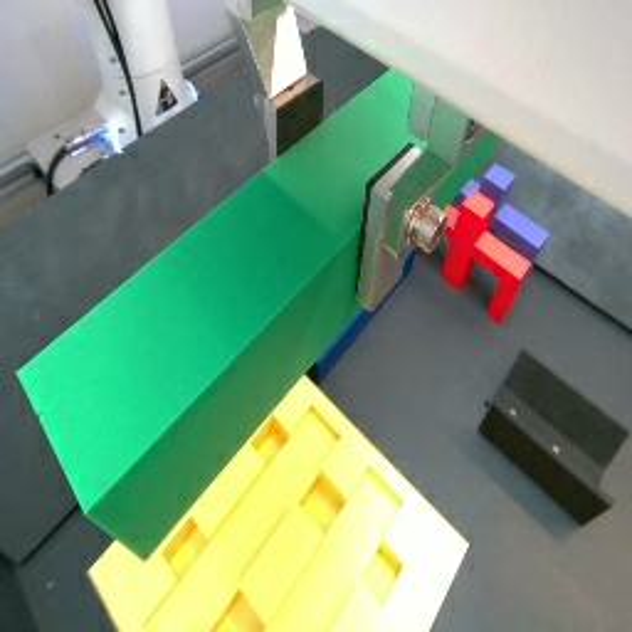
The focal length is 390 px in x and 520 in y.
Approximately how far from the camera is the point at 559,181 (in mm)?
535

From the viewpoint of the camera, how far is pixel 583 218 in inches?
20.48

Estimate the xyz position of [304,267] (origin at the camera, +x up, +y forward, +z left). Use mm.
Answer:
(12, 123, 1)

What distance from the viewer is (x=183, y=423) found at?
10.3 cm

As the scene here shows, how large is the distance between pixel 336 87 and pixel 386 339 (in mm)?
291

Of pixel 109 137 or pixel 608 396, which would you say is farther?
pixel 109 137

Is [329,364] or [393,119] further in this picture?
[329,364]

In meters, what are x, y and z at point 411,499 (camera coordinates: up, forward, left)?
(-0.123, 0.350, -0.093)

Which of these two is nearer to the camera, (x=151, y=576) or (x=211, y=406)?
(x=211, y=406)

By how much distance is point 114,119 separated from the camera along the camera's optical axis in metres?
0.56

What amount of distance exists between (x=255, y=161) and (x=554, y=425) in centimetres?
43.1

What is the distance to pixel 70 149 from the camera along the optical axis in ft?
1.95

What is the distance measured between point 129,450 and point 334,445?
30.6 centimetres

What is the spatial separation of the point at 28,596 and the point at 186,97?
1.670ft

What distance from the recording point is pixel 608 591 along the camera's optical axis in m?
0.36

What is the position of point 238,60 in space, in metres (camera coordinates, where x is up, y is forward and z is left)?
(0.452, 0.897, 0.164)

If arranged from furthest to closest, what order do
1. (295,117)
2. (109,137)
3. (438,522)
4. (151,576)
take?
(109,137) → (438,522) → (151,576) → (295,117)

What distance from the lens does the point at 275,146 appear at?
14.8 centimetres

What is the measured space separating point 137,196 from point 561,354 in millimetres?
533

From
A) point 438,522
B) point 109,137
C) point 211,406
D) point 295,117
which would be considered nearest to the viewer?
point 211,406

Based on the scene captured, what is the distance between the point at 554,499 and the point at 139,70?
63.0 centimetres

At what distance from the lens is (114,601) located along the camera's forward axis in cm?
31.0

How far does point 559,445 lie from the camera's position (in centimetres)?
42.4
